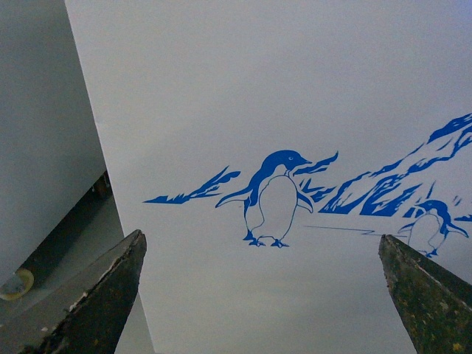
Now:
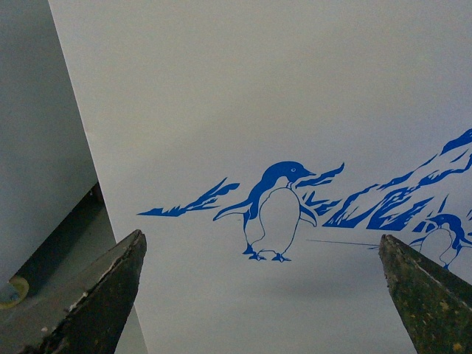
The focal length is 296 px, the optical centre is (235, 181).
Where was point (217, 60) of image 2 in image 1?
[220, 55]
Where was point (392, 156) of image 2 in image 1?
[383, 145]
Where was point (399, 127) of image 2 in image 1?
[388, 118]
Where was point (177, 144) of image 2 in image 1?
[182, 134]
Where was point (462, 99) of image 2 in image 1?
[445, 92]
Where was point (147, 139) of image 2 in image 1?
[154, 130]
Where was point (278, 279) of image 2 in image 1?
[277, 264]
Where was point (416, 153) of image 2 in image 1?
[405, 142]
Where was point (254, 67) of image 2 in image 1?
[254, 62]
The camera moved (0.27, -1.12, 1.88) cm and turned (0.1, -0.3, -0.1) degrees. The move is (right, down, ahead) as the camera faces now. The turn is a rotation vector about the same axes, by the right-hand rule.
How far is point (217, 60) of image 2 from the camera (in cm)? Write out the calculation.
Same point in image 1: (220, 55)
Lens distortion: small
Corrected for the turn = (220, 55) rotated by (-0.1, 0.3, 0.1) degrees = (222, 56)
Shift in x = 222 - 217 = 5 px, too small to triangulate
Estimated depth ≈ 22.7 cm
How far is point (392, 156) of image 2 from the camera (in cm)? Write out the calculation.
Same point in image 1: (383, 145)
Lens distortion: small
Corrected for the turn = (383, 145) rotated by (-0.1, 0.3, 0.1) degrees = (385, 146)
Shift in y = 146 - 156 = -10 px
Pixels from centre = 146 - 181 = -35 px
Depth = (focal length * move down - pixels from centre * move ahead) / shift = (296 * (-1.12) - (-35) * 1.88) / (-10) = (-331.52 - (-65.8)) / (-10) = -265.72 / (-10) = 26.6 cm
